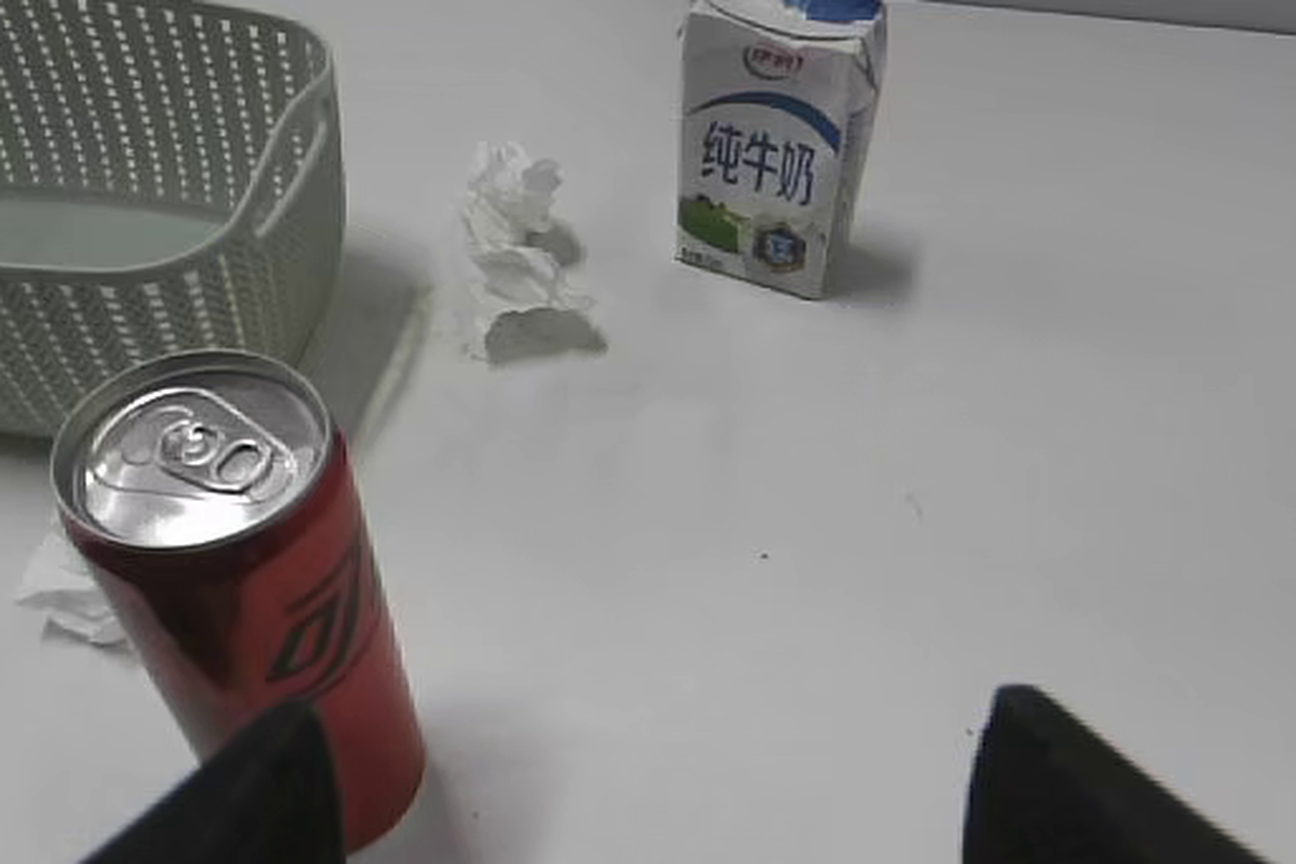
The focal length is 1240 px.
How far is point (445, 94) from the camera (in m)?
0.589
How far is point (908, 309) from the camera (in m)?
0.488
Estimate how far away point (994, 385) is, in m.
0.460
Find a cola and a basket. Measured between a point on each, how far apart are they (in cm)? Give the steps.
Cola: pixel (243, 589), depth ≈ 24.5 cm
Basket: pixel (117, 334), depth ≈ 37.0 cm
Difference across the image ≈ 10.7 cm
Depth difference = 37.0 − 24.5 = 12.5 cm
Total distance = √(difference across the image² + depth difference²) = √(10.7² + 12.5²) = 16.5 cm
